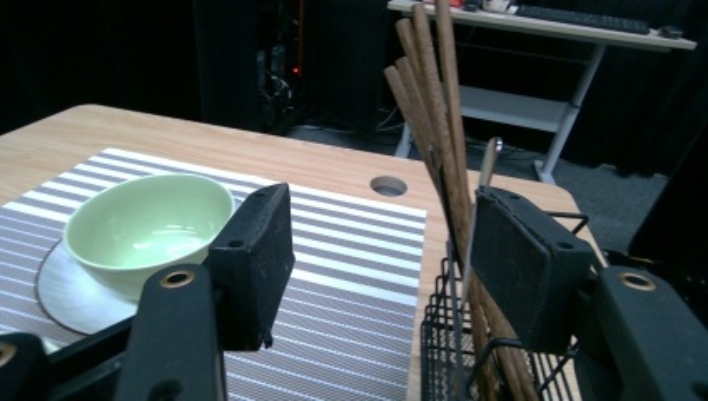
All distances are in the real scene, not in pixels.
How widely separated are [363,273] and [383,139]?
1756 millimetres

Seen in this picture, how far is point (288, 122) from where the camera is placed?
6.348 feet

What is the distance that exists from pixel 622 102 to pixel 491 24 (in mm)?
1018

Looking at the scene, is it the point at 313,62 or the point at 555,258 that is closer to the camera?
the point at 555,258

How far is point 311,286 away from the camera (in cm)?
33.2

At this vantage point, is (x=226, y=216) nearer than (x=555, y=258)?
No

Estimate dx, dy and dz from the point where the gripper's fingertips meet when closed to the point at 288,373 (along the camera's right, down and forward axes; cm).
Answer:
(-5.6, 11.9, 15.1)

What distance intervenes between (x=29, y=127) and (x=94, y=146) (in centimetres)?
12.2

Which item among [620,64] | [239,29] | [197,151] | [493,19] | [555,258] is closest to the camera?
[555,258]

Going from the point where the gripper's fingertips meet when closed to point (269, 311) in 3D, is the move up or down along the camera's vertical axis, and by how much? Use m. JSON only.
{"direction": "down", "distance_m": 0.018}

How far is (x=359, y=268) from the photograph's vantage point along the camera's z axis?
355mm

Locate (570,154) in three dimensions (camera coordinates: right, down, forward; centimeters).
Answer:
(120.9, -25.6, 200.5)

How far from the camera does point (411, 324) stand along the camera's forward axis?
306 millimetres

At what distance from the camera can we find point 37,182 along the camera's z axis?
42.7 cm

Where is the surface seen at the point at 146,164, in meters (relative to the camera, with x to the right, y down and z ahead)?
(-0.273, -0.048, 0.478)

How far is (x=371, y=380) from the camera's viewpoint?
265 millimetres

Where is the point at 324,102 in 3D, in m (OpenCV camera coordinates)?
(-0.155, -0.546, 2.025)

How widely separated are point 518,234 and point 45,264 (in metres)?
0.354

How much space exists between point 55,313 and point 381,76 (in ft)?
5.071

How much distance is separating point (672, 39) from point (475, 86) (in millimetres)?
833

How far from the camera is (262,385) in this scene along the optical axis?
0.255 metres

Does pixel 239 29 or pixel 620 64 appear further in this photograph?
pixel 620 64

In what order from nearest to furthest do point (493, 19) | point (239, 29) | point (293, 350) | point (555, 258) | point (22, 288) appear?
point (555, 258) < point (293, 350) < point (22, 288) < point (493, 19) < point (239, 29)

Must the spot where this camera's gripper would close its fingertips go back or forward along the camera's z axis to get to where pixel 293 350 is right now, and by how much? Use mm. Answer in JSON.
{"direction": "forward", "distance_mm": 167}

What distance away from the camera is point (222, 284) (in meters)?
0.070

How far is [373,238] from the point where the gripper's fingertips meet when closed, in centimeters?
28.4

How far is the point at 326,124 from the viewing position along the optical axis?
2141 millimetres
